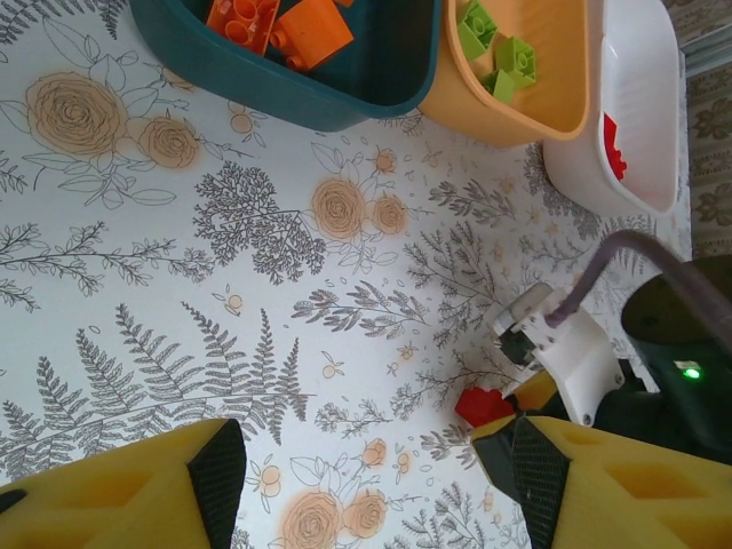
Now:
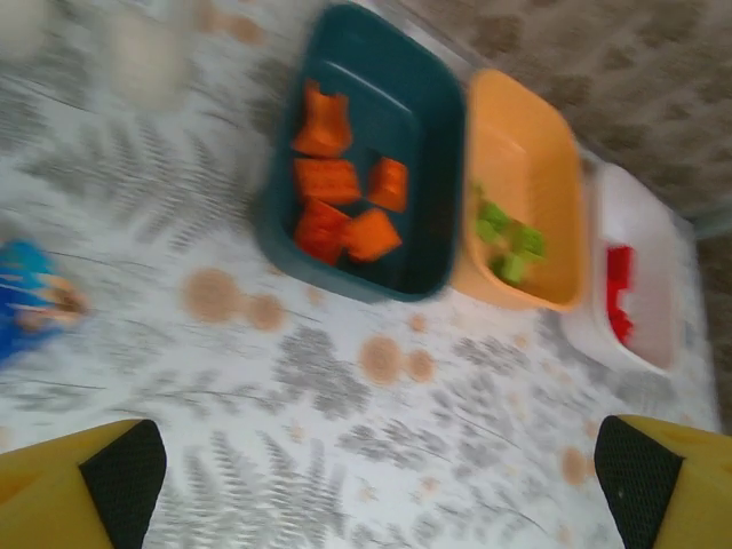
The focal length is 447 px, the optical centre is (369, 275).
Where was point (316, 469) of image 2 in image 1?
[264, 345]
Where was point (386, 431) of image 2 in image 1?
[351, 296]
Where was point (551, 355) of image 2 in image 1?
[539, 202]
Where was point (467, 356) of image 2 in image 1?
[445, 203]
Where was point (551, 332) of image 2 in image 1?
[539, 176]
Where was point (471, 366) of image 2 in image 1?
[451, 215]
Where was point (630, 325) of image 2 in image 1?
[625, 166]
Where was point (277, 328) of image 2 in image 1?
[192, 166]
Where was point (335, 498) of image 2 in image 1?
[292, 376]
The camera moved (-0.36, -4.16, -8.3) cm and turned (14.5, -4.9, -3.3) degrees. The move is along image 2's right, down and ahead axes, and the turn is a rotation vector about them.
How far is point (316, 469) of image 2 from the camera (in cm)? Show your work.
Same point in image 1: (264, 345)
Lens distortion: small
Without the rotation = (264, 345) rotated by (-14.5, 4.9, 3.3) degrees = (290, 460)
Disparity in x = 290 − 316 = -26 px
Pixels from centre = 290 − 369 = -79 px
Depth = (focal length × move right − pixels from centre × move ahead) / disparity = (447 × (-0.36) − (-79) × (-8.3)) / (-26) = (-160.92 − 655.7) / (-26) = -816.62 / (-26) = 31.4 cm
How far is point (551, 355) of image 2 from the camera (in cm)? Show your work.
Same point in image 1: (539, 202)
Lens distortion: small
Without the rotation = (539, 202) rotated by (-14.5, 4.9, 3.3) degrees = (584, 327)
Disparity in x = 584 − 551 = 33 px
Pixels from centre = 584 − 369 = 215 px
Depth = (focal length × move right − pixels from centre × move ahead) / disparity = (447 × (-0.36) − 215 × (-8.3)) / 33 = (-160.92 − (-1784.5)) / 33 = 1623.58 / 33 = 49.2 cm
